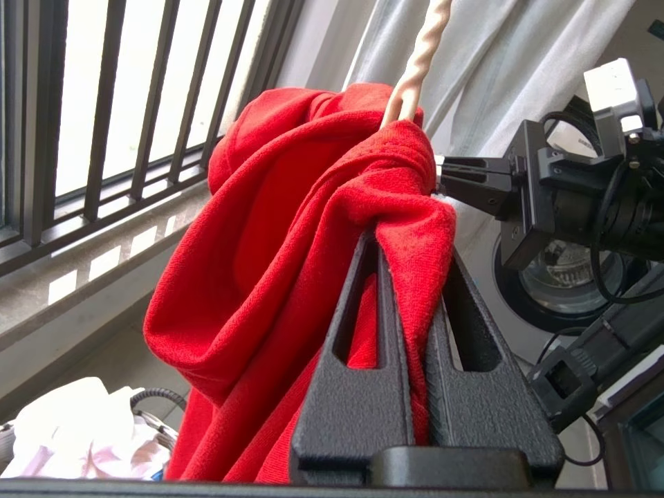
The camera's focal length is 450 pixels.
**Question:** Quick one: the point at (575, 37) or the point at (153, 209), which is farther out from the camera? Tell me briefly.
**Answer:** The point at (153, 209).

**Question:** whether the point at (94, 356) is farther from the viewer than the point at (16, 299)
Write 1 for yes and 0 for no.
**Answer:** 1

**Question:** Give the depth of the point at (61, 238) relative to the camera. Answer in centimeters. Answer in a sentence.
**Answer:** I'd estimate 88.0cm.

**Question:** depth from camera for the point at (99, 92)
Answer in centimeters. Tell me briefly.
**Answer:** Somewhere near 79.7cm.

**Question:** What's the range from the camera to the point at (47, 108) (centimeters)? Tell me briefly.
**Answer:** Somewhere near 73.3cm.

